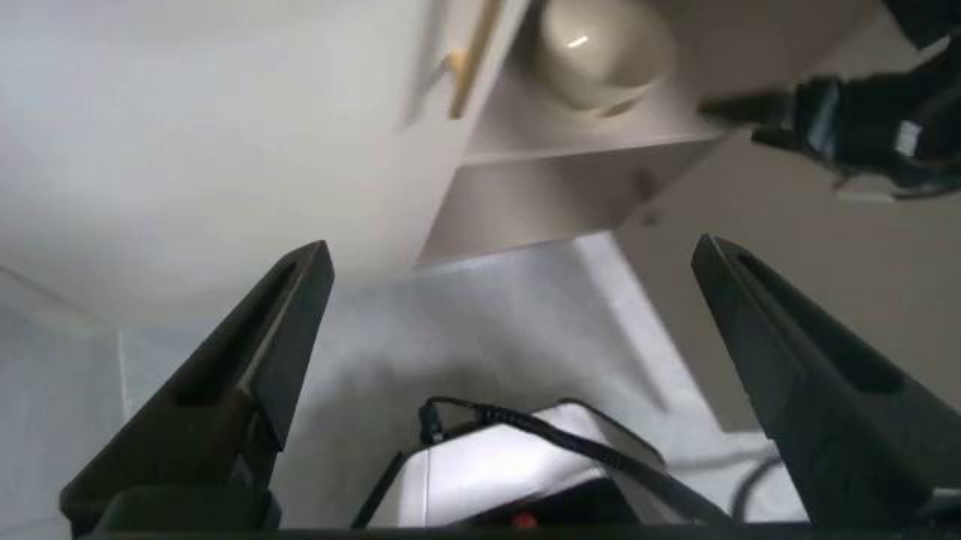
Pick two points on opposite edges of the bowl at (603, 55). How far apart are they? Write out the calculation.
Real span ≈ 15.8 cm
Edge pixels: (536, 55), (674, 55)
Apparent span = 674 - 536 = 138 px
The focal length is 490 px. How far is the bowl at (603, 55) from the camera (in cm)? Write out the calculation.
Depth = focal length × real span / apparent span = 490 × 15.8 / 138 = 56.1 cm
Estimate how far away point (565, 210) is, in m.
0.867
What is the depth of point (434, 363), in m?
0.846
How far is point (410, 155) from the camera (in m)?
0.436
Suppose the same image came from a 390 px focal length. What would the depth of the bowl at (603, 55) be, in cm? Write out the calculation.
Depth = focal length × real span / apparent span = 390 × 15.8 / 138 = 44.7 cm
